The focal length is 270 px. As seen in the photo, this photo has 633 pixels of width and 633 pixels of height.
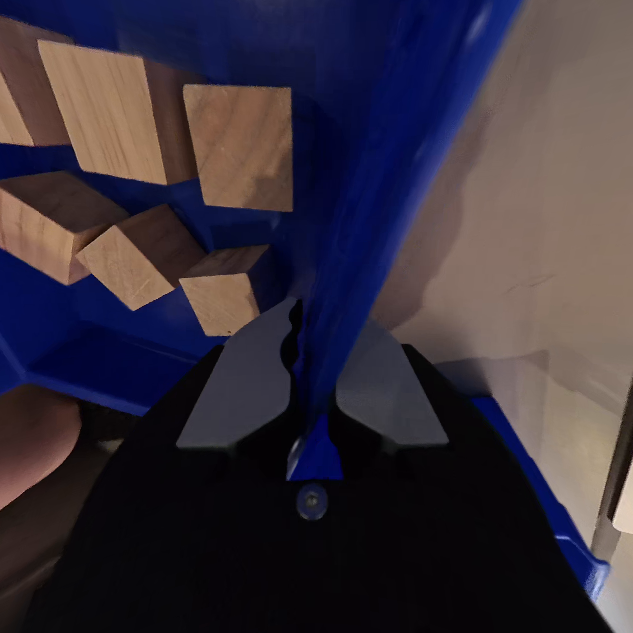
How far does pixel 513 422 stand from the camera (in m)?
0.223

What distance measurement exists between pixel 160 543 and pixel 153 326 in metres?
0.201

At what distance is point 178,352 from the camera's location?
0.223 meters

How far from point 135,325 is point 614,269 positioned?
1.046ft

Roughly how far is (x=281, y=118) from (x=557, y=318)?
0.189 metres

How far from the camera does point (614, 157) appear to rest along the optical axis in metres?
0.116

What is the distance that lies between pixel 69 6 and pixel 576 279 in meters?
0.275

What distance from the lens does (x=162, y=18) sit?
10.9 centimetres

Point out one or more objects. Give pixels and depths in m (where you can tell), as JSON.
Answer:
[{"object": "blue bin", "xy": [349, 239]}, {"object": "pale grey table", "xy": [530, 171], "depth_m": 0.123}]

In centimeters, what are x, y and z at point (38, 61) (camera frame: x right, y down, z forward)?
(-11.0, -10.1, 10.5)

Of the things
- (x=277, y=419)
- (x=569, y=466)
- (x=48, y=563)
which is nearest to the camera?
(x=277, y=419)

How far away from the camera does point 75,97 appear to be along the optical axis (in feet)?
0.316

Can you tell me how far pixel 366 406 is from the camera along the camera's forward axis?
0.074 meters

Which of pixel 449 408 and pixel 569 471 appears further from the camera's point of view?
pixel 569 471

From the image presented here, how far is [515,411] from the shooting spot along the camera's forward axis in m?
0.215

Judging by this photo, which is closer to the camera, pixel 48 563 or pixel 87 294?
pixel 87 294

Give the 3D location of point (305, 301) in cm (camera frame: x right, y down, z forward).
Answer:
(-0.7, -1.0, 16.6)

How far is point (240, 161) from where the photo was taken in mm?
100
